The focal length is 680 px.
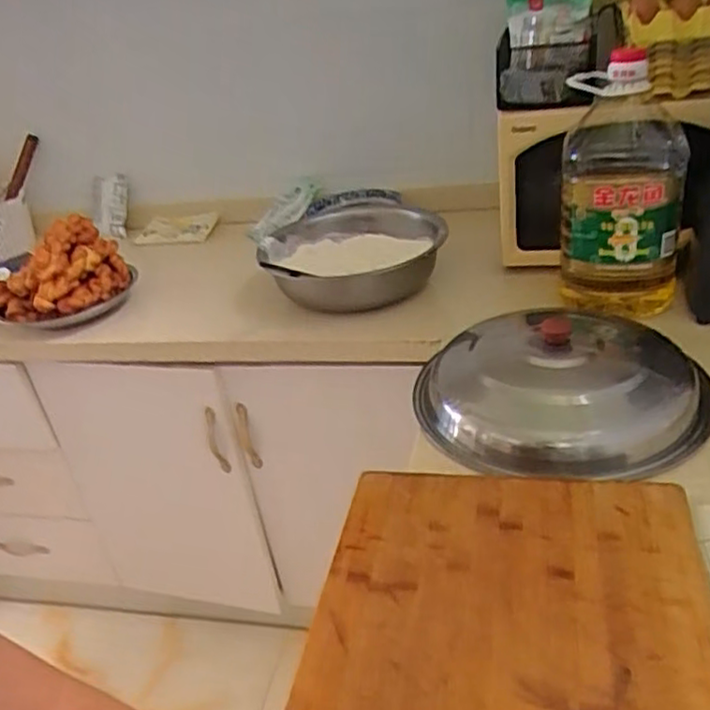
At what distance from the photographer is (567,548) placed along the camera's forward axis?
1.933ft

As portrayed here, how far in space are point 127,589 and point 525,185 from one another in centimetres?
118.0

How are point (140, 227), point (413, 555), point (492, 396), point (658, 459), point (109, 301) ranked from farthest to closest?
point (140, 227) > point (109, 301) > point (492, 396) > point (658, 459) > point (413, 555)

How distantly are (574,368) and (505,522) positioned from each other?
0.658ft

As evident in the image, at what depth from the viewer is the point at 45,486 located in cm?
139.1

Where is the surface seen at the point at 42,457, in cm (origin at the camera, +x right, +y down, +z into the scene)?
(-61.7, 20.2, 135.1)

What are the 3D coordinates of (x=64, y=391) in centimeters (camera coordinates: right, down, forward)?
(-52.5, 6.7, 123.5)

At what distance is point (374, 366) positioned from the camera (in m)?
1.004

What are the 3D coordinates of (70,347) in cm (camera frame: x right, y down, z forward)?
(-47.8, -1.3, 115.1)

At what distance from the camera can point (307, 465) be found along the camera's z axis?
1.165 metres

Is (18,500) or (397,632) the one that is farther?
(18,500)

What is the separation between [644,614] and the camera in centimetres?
52.8

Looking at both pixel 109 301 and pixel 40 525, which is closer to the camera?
pixel 109 301

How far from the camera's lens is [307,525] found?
4.184ft

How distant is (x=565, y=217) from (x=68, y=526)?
3.815ft

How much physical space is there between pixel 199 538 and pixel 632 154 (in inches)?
41.64

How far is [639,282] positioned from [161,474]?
89.9 cm

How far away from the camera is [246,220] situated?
1486mm

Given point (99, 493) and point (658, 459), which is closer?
point (658, 459)

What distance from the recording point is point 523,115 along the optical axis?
34.01 inches

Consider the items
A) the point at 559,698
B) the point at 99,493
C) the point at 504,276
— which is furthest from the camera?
the point at 99,493

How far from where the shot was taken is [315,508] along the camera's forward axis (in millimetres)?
1236

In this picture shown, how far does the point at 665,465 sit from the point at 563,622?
0.758 ft
